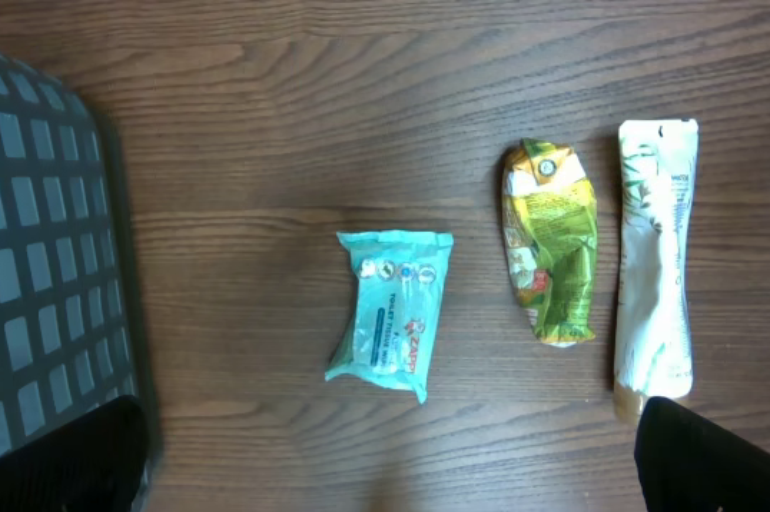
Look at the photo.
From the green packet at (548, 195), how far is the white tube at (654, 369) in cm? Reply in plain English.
Straight line: 14.0 centimetres.
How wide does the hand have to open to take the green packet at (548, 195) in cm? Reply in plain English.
Around 6.3 centimetres, I'd say.
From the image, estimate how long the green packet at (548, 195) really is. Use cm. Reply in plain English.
I'd say 12.9 centimetres.
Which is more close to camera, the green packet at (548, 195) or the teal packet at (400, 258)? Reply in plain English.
The green packet is closer to the camera.
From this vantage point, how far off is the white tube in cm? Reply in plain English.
Looks like 31.0 centimetres.
